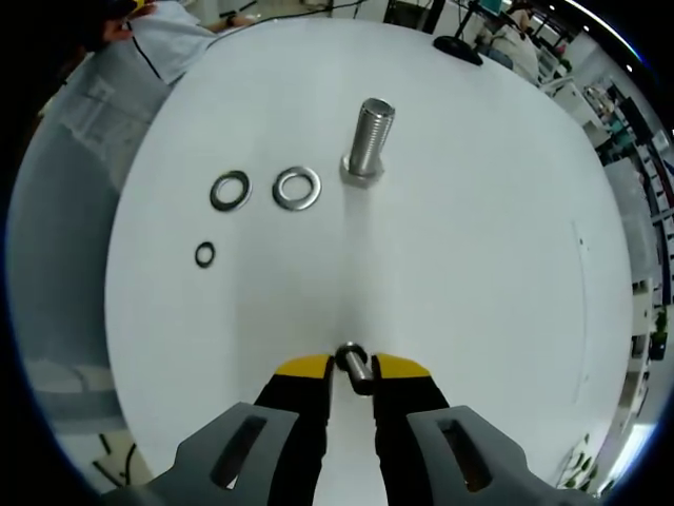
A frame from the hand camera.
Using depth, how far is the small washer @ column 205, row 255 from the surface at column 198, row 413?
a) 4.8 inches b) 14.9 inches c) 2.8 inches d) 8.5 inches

a

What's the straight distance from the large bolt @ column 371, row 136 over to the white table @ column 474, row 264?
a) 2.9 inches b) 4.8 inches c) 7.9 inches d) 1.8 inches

b

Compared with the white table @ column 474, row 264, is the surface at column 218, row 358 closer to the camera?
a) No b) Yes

b

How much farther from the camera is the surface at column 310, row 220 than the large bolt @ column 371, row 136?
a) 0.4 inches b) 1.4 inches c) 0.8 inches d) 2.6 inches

b

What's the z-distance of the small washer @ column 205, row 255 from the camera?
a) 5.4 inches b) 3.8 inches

a

